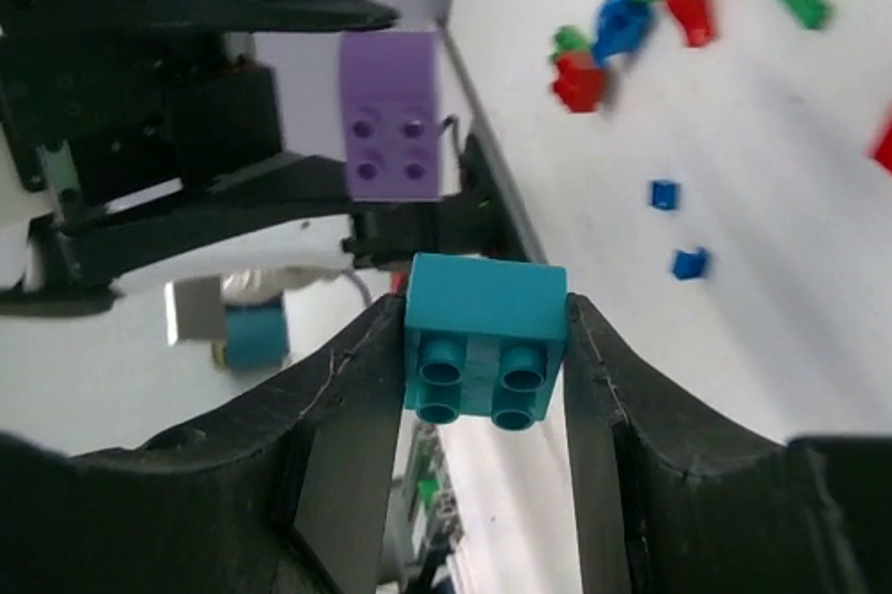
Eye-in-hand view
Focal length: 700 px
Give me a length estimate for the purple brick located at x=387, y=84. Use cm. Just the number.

5.6

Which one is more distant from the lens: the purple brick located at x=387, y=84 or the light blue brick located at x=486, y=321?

purple brick

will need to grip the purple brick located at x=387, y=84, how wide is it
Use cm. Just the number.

3.0

